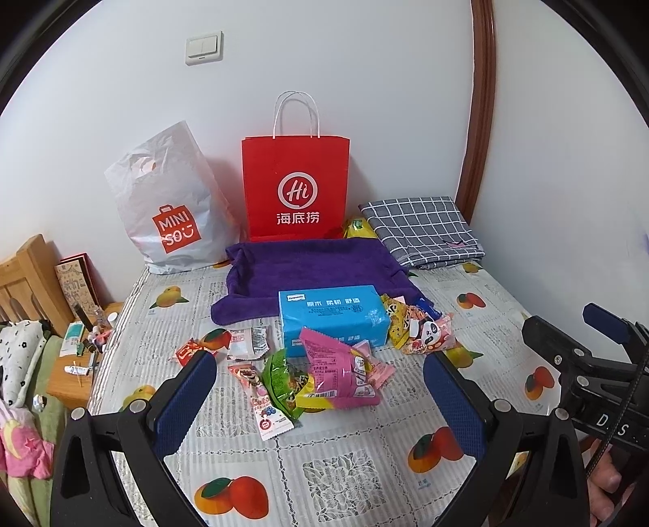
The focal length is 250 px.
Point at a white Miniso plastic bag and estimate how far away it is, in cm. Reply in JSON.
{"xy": [172, 205], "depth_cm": 41.7}
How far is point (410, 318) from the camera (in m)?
0.37
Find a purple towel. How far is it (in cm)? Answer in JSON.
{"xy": [264, 269], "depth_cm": 53.0}
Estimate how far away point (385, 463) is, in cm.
22.4
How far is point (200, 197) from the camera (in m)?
0.43
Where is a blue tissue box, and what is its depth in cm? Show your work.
Position in the image: (352, 315)
Endpoints: (282, 324), (387, 315)
Apparent size = sqrt((387 - 282)**2 + (324 - 315)**2) = 105 px
Real size ~ 14.9 cm
Depth = focal length * real size / apparent size = 250 * 14.9 / 105 = 35.5 cm
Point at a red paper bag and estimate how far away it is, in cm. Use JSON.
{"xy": [294, 176], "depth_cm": 49.0}
